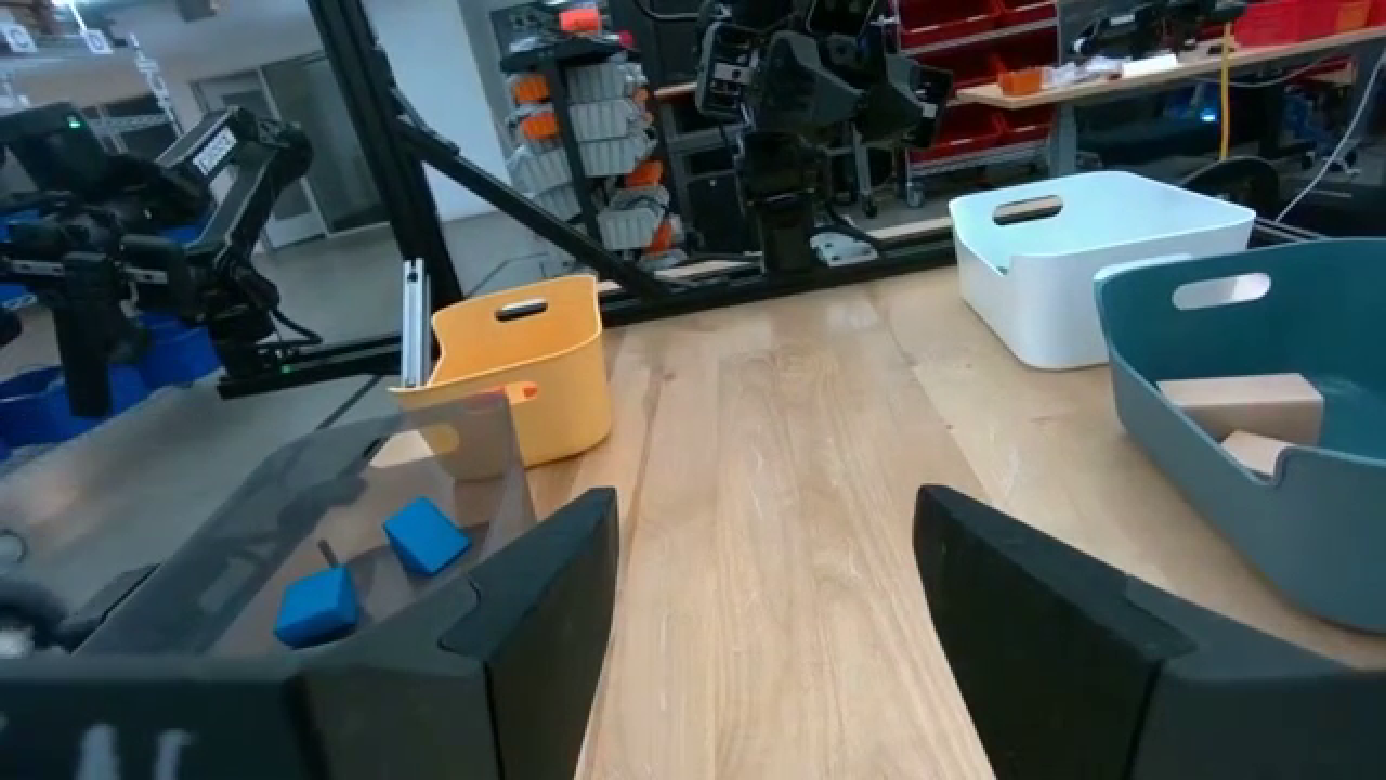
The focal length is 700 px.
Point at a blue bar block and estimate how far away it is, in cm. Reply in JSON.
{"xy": [429, 542], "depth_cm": 38.0}
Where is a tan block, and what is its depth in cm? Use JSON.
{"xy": [1267, 404], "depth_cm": 31.0}
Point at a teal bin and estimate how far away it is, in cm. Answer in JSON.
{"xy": [1302, 518], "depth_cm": 23.0}
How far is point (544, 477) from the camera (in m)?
0.45
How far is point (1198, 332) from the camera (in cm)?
36.9
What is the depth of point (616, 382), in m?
0.57
